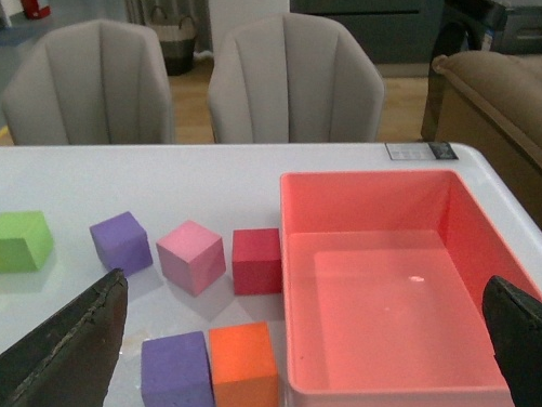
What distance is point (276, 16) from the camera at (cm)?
110.4 centimetres

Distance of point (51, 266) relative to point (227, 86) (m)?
0.650 metres

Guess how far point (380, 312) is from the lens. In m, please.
0.531 metres

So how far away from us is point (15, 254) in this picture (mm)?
583 millimetres

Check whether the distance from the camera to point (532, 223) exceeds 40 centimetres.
Yes

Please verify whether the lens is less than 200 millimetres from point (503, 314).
Yes

